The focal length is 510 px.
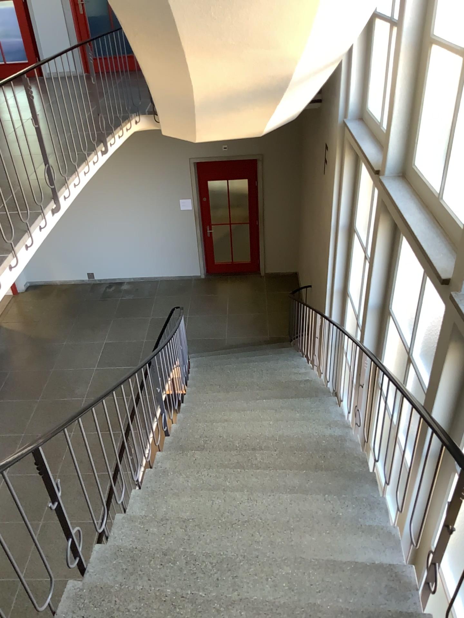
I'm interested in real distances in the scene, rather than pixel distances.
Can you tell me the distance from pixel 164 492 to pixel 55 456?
1290mm

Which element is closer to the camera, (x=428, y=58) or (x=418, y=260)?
(x=418, y=260)

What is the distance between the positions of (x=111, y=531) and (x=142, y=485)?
0.61 metres

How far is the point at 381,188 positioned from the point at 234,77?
1.41 meters

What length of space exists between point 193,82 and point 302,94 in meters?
1.05

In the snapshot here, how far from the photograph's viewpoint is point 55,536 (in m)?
2.19

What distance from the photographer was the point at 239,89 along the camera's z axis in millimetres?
3951

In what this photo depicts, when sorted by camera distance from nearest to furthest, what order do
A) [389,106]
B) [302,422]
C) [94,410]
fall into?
[94,410] < [389,106] < [302,422]

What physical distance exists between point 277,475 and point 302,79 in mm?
2965

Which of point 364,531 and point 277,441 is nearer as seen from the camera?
point 364,531

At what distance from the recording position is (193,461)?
386 cm

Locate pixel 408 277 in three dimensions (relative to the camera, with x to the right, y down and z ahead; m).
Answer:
(1.33, -0.19, 3.84)

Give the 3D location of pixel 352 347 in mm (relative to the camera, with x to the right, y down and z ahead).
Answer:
(1087, 404, 4562)

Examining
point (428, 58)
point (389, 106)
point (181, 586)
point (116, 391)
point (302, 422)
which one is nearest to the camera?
point (181, 586)

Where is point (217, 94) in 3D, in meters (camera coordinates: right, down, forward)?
(-0.11, -1.65, 4.04)

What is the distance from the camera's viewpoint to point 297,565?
8.32ft

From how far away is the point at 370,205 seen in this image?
4594 millimetres

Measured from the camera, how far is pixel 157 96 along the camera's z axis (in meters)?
4.32

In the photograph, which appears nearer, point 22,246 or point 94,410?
point 94,410

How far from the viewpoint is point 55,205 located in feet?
13.1

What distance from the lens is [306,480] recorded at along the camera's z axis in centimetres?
349

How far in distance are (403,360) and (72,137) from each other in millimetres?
3248

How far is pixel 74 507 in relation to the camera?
247 centimetres
